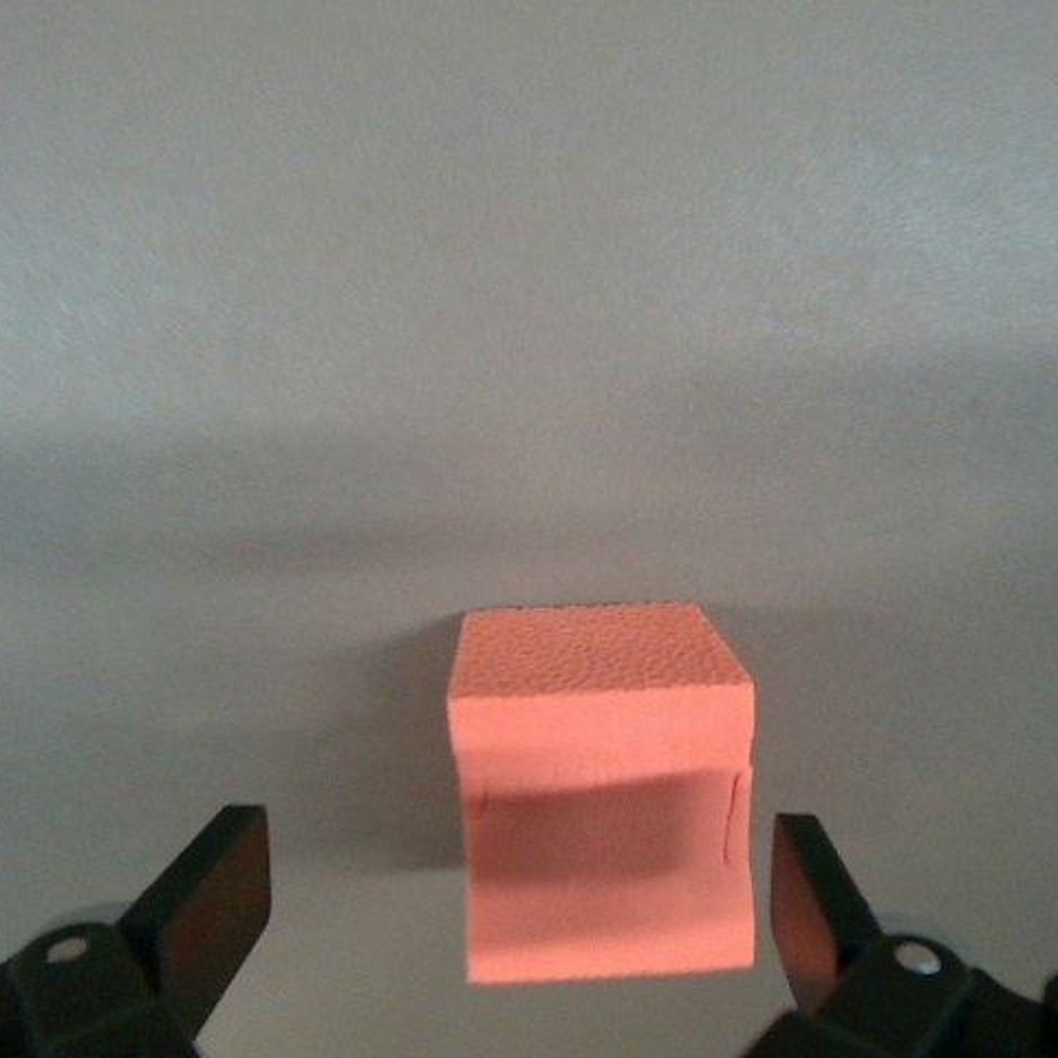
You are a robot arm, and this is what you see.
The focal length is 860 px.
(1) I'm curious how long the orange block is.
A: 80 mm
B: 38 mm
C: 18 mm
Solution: A
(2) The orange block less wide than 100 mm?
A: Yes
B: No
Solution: A
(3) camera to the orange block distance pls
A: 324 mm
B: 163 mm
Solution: B
